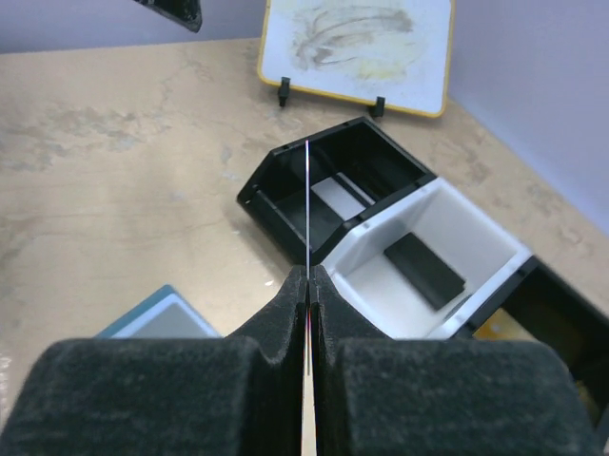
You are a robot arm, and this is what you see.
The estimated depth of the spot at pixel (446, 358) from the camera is 0.03 meters.
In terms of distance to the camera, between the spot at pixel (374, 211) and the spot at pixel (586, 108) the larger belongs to the spot at pixel (586, 108).
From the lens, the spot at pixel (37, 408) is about 0.03 meters away.
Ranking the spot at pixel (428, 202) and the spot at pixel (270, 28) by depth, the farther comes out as the spot at pixel (270, 28).
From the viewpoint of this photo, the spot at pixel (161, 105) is 0.52 meters away.
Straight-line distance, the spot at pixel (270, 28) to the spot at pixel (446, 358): 0.61 meters.
